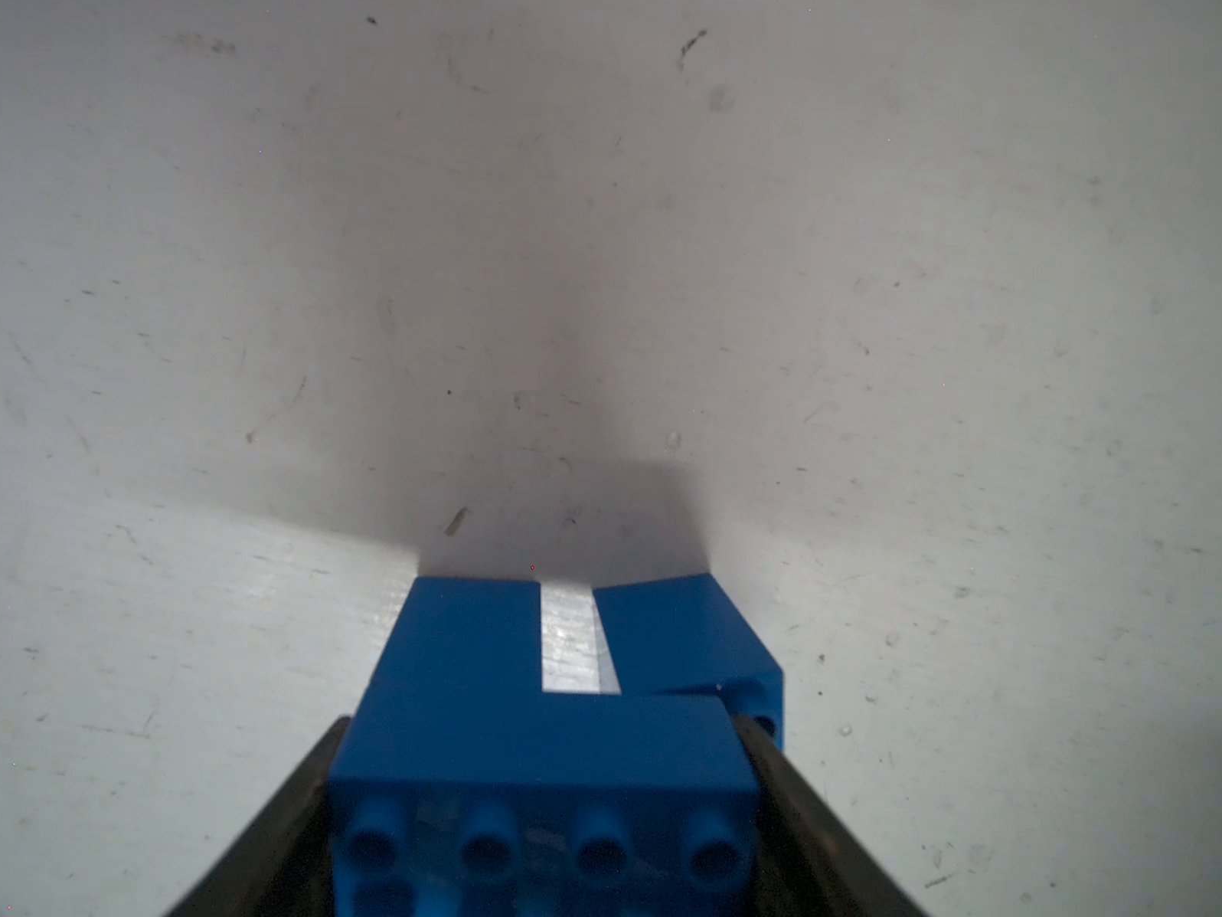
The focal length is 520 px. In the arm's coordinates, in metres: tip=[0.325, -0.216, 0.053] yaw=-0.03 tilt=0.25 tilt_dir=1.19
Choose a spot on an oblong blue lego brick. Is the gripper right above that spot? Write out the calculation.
Oblong blue lego brick: at (537, 754)
Where the gripper would land: (524, 617)
Error right in the image ≈ -0.001 m
Error up in the image ≈ 0.011 m, after correcting for the viewing angle (in raw pixels, the point is below the landing spot)
Image right, in the arm's axes = (cos(yaw), sin(yaw)) = (cos(-0.03), sin(-0.03)) = (1.000, -0.030)
Image up, in the arm's axes = (-sin(yaw), cos(yaw)) = (0.030, 1.000)
Move = error right × image right + error up × image up = -0.001 × (1.000, -0.030) + 0.011 × (0.030, 1.000) = (-0.001, 0.011) m
New position = tip + move = (0.325, -0.216) + (-0.001, 0.011) = (0.324, -0.205) m
Distance to move = √((-0.001)² + 0.011²) = 0.011 m
Lined up (within 0.02 m)? 0.011 < 0.02, so yes
